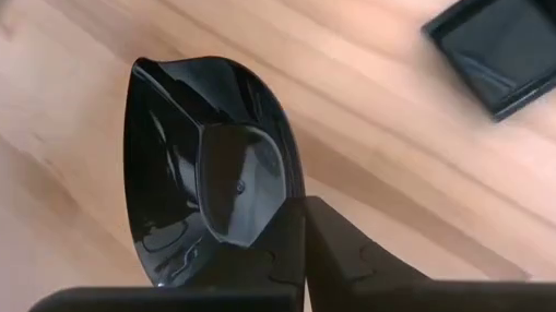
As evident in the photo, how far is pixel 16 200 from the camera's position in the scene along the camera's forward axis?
0.279 metres

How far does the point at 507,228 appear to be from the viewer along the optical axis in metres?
0.187

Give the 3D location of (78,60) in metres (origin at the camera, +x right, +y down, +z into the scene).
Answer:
(-0.156, -0.075, 0.270)

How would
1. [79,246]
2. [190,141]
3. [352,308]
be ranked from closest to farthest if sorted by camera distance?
[352,308] < [190,141] < [79,246]

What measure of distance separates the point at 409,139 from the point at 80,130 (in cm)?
23.5

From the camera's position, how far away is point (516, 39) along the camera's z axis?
0.185 metres

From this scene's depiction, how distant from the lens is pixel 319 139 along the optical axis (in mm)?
213

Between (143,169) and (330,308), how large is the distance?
0.102 m

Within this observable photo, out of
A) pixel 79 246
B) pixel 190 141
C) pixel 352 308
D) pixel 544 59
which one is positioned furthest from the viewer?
pixel 79 246

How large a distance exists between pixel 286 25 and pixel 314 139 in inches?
2.92

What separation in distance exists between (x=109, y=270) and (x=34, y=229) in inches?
3.06

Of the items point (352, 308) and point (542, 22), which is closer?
point (352, 308)

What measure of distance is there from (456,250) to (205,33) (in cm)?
20.4

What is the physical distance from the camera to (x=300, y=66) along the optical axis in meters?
0.218

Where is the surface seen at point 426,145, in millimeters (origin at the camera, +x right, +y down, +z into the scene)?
(83, -6, 199)

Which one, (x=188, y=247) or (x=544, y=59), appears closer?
(x=188, y=247)

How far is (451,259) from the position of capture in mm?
194

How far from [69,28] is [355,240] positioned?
0.968 ft

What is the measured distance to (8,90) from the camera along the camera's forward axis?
29.0cm

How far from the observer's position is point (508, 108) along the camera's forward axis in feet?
0.589

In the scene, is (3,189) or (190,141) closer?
(190,141)

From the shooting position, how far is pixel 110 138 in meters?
0.257

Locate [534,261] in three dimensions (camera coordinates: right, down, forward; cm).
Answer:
(13.1, 5.4, 18.3)
